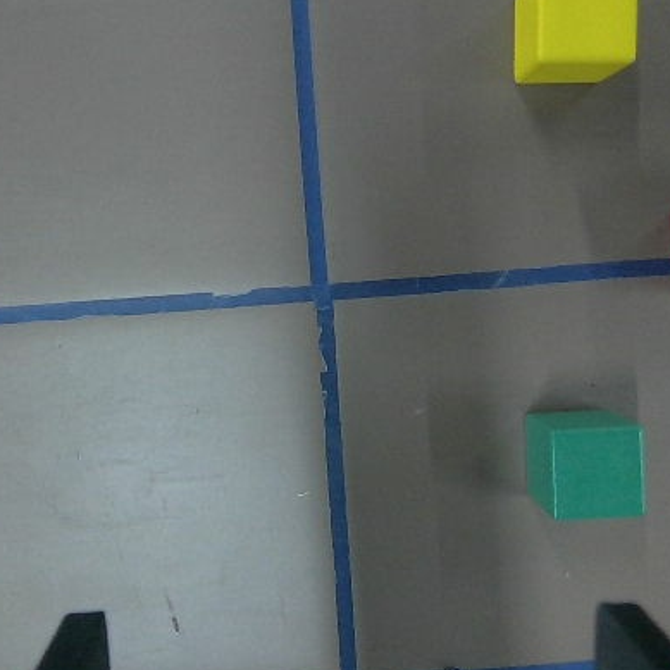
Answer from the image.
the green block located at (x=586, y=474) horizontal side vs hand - Right.
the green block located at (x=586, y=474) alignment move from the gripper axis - 14 cm to the right and 4 cm down.
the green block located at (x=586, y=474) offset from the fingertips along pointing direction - 26 cm.
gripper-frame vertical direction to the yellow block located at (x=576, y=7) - Up.
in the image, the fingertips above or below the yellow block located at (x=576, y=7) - Below.
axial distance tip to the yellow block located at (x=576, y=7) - 26 cm.
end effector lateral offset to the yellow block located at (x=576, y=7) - 13 cm to the right.
